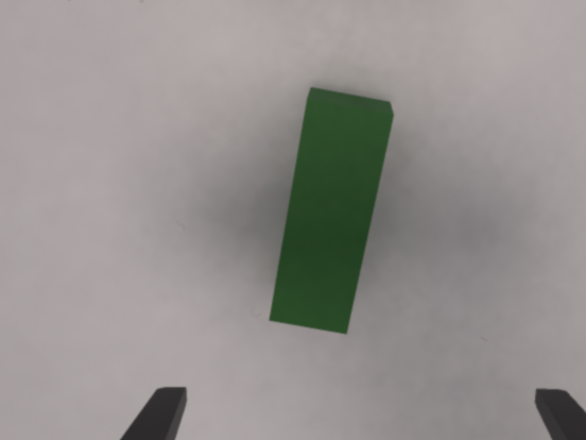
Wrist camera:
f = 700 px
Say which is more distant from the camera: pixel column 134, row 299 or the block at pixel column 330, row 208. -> pixel column 134, row 299
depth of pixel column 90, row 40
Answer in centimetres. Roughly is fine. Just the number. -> 25
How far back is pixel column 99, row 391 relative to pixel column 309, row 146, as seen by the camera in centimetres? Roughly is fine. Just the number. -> 7
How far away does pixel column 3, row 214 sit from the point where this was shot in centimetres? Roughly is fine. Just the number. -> 27
